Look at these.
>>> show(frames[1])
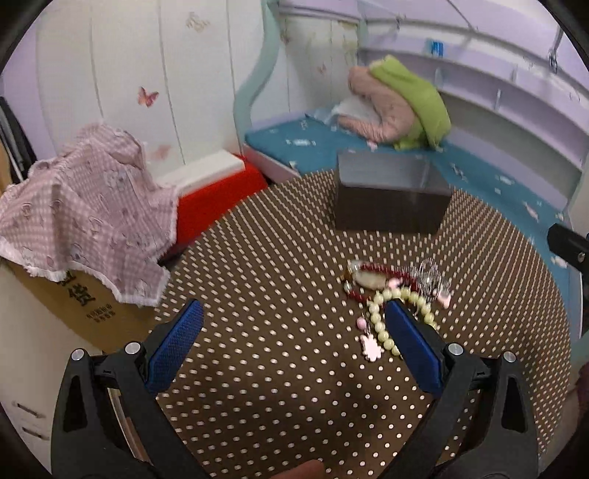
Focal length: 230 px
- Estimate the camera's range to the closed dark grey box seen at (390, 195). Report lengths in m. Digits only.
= 0.234
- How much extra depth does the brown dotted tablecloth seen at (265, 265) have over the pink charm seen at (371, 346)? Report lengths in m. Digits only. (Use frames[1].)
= 0.077
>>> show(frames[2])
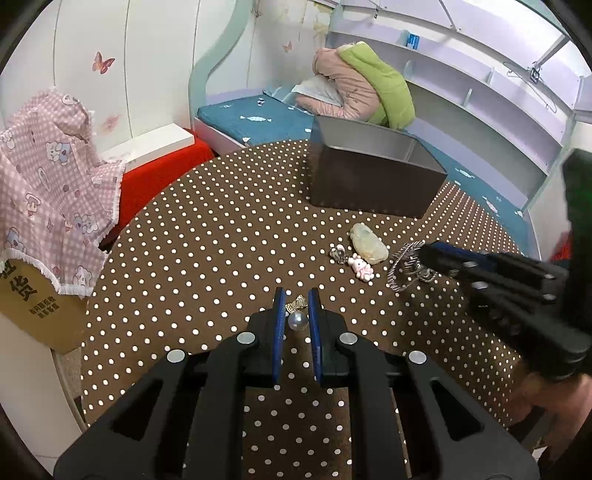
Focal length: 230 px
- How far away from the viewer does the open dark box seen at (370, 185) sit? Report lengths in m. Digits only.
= 0.212
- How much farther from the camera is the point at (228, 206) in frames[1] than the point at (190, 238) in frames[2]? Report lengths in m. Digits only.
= 1.017
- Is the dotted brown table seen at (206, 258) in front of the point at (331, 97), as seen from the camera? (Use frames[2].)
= Yes.
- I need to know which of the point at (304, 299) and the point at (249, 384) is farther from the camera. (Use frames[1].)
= point at (304, 299)
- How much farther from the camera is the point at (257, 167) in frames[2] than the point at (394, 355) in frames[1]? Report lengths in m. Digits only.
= 0.103
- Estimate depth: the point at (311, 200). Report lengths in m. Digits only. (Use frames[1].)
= 0.330
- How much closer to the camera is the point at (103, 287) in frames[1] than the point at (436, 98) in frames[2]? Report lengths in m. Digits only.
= 0.567
